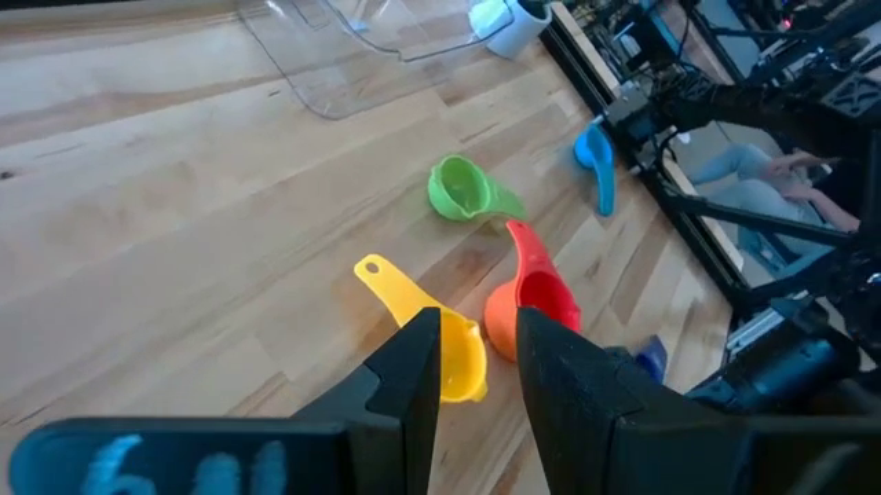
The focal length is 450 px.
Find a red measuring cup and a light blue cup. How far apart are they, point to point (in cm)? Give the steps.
Red measuring cup: pixel (537, 289), depth ~ 41.3 cm
Light blue cup: pixel (595, 156), depth ~ 65.3 cm
Offset in the image plane ~ 22.2 cm
Depth offset = 65.3 - 41.3 = 24.0 cm
Total distance = sqrt(offset in the image plane**2 + depth offset**2) = sqrt(22.2**2 + 24.0**2) = 32.7 cm
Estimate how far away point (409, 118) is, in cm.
48.9
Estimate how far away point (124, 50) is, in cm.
33.2
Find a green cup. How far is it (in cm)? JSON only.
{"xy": [465, 194], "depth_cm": 47.3}
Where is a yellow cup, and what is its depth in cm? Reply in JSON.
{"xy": [395, 289], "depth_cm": 35.0}
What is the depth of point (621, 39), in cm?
218.5
